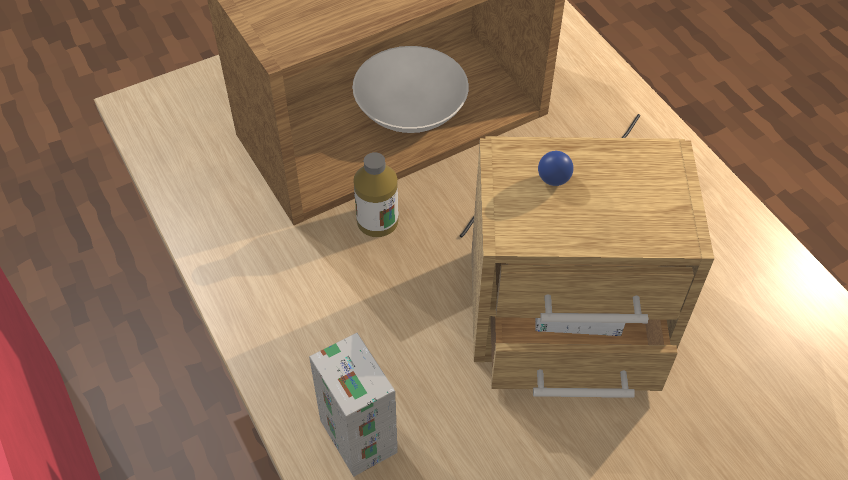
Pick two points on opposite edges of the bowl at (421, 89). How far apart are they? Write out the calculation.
Real span ≈ 18.1 cm
Edges: (353, 89), (467, 89)
Span in pixels = 467 - 353 = 114 px
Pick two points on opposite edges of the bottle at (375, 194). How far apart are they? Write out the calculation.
Real span ≈ 6.0 cm
Edges: (355, 194), (397, 194)
Span in pixels = 397 - 355 = 42 px
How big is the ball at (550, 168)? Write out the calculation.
Real span ≈ 4.2 cm
Edges: (538, 168), (573, 168)
Span in pixels = 573 - 538 = 35 px
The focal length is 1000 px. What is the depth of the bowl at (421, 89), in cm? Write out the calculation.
Distance from the camera = focal length × real span / span in pixels = 1000 × 18.1 / 114 = 158.8 cm
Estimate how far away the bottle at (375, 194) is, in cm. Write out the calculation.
Distance from the camera = focal length × real span / span in pixels = 1000 × 6.0 / 42 = 142.9 cm
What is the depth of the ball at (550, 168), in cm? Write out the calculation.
Distance from the camera = focal length × real span / span in pixels = 1000 × 4.2 / 35 = 120.0 cm
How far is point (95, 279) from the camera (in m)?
2.244
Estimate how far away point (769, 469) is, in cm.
126.7
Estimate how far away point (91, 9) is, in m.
2.784
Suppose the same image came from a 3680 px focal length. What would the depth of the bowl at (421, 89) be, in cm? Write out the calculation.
Distance from the camera = focal length × real span / span in pixels = 3680 × 18.1 / 114 = 584.3 cm
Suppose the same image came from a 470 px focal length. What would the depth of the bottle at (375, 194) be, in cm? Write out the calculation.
Distance from the camera = focal length × real span / span in pixels = 470 × 6.0 / 42 = 67.1 cm
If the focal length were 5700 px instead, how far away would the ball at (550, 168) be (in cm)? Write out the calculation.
Distance from the camera = focal length × real span / span in pixels = 5700 × 4.2 / 35 = 684.0 cm
